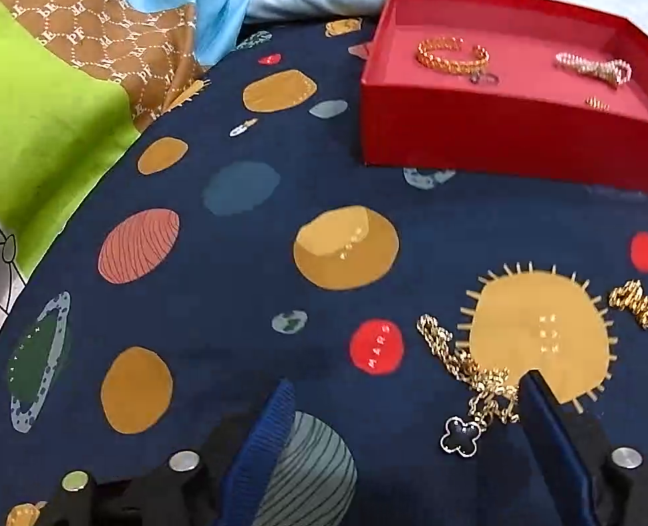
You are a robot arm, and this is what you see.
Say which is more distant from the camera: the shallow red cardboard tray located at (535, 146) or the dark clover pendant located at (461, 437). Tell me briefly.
Farther: the shallow red cardboard tray

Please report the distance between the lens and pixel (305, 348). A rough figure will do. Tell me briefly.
15cm, roughly.

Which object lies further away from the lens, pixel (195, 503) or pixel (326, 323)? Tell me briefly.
Farther: pixel (326, 323)

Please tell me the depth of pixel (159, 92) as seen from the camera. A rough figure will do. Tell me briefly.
Pixel (159, 92) sits about 30cm away.

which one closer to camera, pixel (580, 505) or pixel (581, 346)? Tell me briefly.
Pixel (580, 505) is nearer the lens.

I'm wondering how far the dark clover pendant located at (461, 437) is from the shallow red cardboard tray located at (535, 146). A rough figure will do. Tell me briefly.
It's about 14cm.

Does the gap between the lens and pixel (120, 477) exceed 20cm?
no

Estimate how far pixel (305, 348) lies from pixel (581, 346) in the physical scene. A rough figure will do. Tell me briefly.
Straight line: 11cm.

